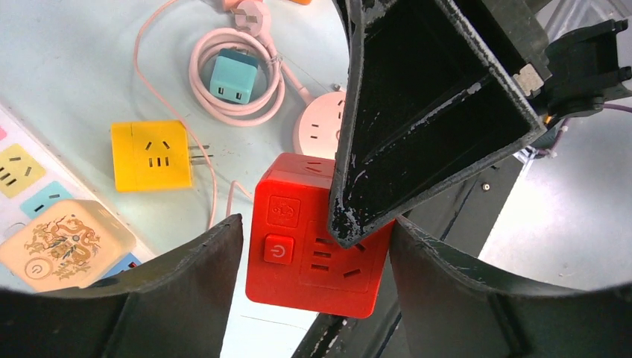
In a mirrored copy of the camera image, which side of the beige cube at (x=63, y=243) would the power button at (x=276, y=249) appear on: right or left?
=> Left.
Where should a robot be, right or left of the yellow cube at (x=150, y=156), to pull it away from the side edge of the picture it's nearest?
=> Right.
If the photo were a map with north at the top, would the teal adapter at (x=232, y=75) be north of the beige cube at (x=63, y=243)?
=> Yes.
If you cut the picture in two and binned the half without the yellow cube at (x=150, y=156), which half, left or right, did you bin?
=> Right.
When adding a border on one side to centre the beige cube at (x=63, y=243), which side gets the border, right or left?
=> Left.
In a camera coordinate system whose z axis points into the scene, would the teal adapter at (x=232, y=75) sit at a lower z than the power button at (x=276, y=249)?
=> No.
